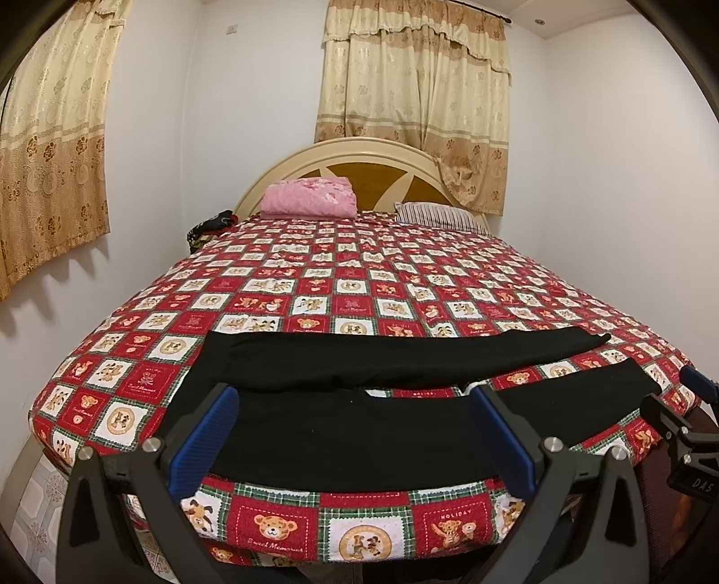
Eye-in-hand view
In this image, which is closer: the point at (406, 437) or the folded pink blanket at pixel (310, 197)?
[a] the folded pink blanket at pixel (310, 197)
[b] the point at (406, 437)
b
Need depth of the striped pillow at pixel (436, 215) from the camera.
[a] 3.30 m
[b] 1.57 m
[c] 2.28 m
b
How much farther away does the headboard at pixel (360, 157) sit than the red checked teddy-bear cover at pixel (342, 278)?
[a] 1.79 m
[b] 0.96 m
b
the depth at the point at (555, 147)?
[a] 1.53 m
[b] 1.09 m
a
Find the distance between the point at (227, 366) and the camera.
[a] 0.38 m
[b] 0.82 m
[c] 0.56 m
a
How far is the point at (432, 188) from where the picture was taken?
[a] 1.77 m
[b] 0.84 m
a
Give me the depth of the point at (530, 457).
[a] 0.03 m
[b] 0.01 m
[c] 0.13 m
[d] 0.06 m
d
